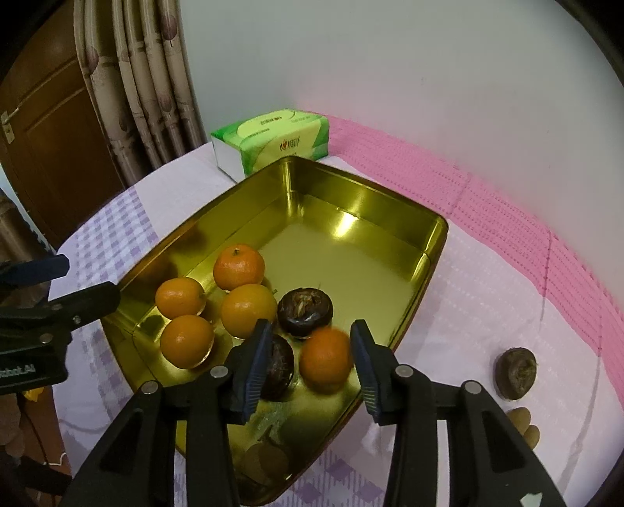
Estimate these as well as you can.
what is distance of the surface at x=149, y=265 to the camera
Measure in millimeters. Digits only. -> 161
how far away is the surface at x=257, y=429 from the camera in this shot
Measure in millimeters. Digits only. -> 128
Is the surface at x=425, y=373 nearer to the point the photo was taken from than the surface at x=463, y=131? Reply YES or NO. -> YES
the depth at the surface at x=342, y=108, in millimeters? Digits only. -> 406
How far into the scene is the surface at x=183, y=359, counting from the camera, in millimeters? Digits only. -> 133
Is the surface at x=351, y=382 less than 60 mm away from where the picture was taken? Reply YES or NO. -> NO
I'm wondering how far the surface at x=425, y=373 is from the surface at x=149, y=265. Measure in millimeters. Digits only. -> 226
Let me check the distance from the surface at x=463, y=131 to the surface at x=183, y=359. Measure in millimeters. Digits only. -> 431
